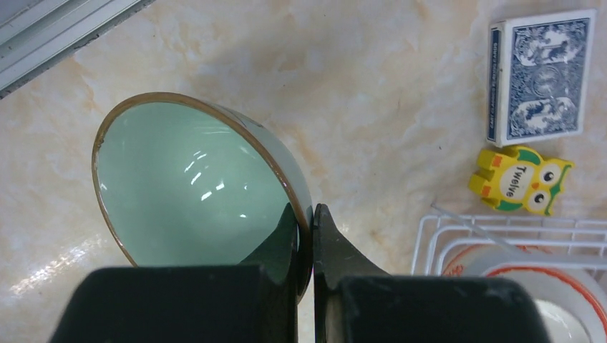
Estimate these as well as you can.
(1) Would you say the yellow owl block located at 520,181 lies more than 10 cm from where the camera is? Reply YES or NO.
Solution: YES
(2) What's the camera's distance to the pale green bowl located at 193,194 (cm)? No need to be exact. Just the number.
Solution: 17
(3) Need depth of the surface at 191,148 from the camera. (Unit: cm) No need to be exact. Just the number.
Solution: 16
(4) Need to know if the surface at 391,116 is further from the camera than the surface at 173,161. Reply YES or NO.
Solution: YES
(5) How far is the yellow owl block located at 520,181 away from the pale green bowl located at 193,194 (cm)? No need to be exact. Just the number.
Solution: 24
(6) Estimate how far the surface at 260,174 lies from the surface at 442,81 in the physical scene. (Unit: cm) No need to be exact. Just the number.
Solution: 16
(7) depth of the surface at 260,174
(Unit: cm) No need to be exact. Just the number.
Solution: 16
